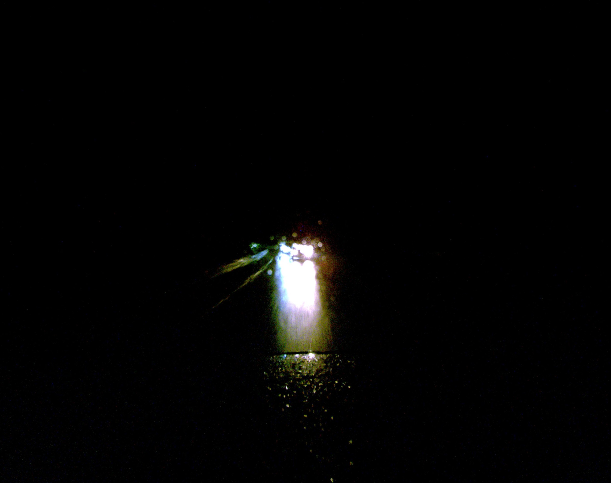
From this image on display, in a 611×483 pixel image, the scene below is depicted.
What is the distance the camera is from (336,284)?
834 centimetres

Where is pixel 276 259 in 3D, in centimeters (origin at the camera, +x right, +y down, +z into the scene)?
(-292, 151, 2056)

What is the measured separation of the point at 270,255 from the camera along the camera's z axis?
84.8ft

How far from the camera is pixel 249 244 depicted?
2726 cm

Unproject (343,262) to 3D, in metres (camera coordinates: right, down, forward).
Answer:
(2.74, 1.38, 16.18)

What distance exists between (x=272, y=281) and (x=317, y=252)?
20624 millimetres

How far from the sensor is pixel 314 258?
68.5 feet

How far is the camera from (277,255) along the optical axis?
88.3 ft

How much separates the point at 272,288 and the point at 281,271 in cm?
440

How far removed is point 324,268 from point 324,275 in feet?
8.75

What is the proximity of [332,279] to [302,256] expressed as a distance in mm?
9749

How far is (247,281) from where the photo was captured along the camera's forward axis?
30.5ft

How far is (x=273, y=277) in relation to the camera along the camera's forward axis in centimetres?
1028

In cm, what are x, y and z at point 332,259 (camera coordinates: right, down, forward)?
(220, 134, 1814)

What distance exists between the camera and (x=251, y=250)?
26839mm

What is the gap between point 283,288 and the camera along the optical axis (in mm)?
7895
